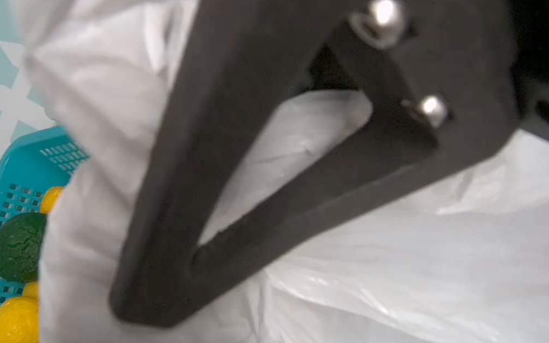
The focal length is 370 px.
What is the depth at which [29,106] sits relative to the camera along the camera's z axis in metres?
0.471

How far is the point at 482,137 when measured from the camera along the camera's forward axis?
68 mm

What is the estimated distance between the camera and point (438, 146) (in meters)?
0.068

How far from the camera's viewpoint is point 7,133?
44.3cm

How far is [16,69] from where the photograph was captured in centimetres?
45.8

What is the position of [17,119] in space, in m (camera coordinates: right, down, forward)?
(-0.330, -0.063, 0.454)

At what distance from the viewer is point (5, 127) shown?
0.442 m

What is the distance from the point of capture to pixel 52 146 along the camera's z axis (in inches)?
16.22

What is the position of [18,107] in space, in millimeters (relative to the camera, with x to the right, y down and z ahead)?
(-331, -78, 457)

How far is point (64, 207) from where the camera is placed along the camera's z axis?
7.7 cm

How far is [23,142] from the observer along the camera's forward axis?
419 mm
